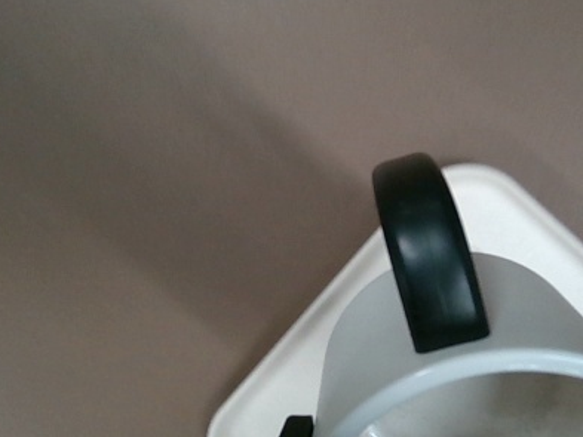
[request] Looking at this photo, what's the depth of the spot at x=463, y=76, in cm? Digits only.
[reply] 27.9
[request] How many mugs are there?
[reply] There is one mug, partly in view.
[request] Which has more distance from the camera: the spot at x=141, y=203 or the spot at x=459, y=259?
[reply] spot at x=141, y=203
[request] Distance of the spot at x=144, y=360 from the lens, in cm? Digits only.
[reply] 31.8
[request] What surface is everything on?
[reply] Everything is on a plain brownish surface.
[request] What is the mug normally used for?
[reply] Holding drinks
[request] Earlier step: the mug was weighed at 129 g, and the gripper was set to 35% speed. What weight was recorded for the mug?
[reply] 129 g
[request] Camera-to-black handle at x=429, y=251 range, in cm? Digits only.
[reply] 10.9
